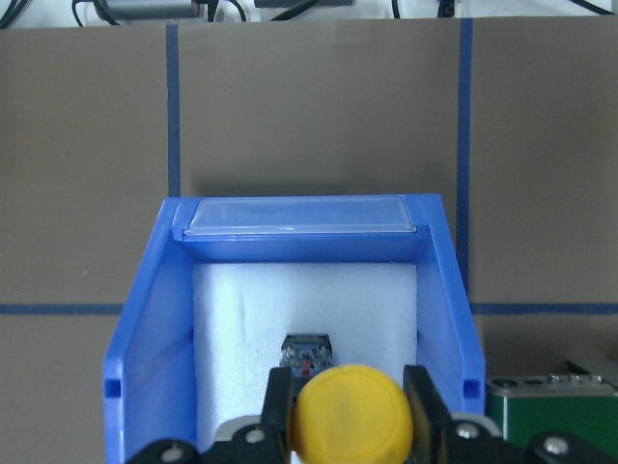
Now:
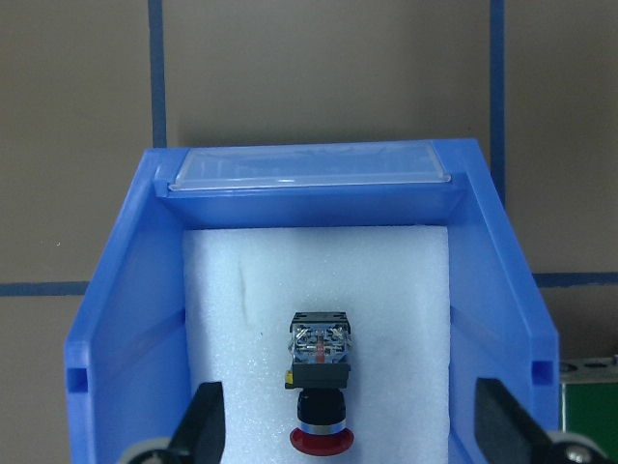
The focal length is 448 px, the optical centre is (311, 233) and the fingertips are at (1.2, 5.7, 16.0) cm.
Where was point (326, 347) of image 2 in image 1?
[311, 363]
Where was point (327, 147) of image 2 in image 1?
[317, 199]
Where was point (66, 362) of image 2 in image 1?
[104, 374]
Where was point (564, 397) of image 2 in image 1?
[505, 408]
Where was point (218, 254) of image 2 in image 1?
[223, 285]
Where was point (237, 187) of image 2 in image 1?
[240, 233]
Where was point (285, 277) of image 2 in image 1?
[278, 305]
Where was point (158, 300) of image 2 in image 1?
[173, 323]
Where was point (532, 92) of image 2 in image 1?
[493, 149]
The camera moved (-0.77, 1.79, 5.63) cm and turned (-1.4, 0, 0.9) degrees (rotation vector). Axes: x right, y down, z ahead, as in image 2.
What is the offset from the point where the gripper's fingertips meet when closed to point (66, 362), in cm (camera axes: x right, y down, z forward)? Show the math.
Match in image 1: (104, 374)
Lens distortion: small
Corrected for the turn = (104, 374) rotated by (1.4, 0, -0.9) degrees = (108, 365)
Disparity in x = 108 - 66 = 42 px
Pixels from centre = 108 - 311 = -203 px
Depth = (focal length × move right - pixels from centre × move ahead) / disparity = (448 × (-0.77) - (-203) × 5.63) / 42 = (-344.96 - (-1142.89)) / 42 = 797.93 / 42 = 19.0 cm
Right of the camera = (x - centre x) × depth / focal length = (66 - 311) × 19.0 / 448 = -10.4 cm
Down from the camera = (y - centre y) × depth / focal length = (362 - 233) × 19.0 / 448 = 5.5 cm
Offset = (right, down, depth) - fingertips = (-10.4, 5.5, 19.0) - (1.2, 5.7, 16.0) = (-11.6, -0.2, 3.0) cm
If I closed now, would that point be between the fingertips? no
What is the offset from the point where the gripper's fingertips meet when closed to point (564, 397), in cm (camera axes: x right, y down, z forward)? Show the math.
Match in image 1: (505, 408)
Lens distortion: small
Corrected for the turn = (505, 408) rotated by (1.4, 0, -0.9) degrees = (506, 392)
Disparity in x = 506 - 564 = -58 px
Pixels from centre = 506 - 311 = 195 px
Depth = (focal length × move right - pixels from centre × move ahead) / disparity = (448 × (-0.77) - 195 × 5.63) / (-58) = (-344.96 - 1097.85) / (-58) = -1442.81 / (-58) = 24.9 cm
Right of the camera = (x - centre x) × depth / focal length = (564 - 311) × 24.9 / 448 = 14.1 cm
Down from the camera = (y - centre y) × depth / focal length = (397 - 233) × 24.9 / 448 = 9.1 cm
Offset = (right, down, depth) - fingertips = (14.1, 9.1, 24.9) - (1.2, 5.7, 16.0) = (12.9, 3.4, 8.9) cm
If I closed now, would that point be between the fingertips? no
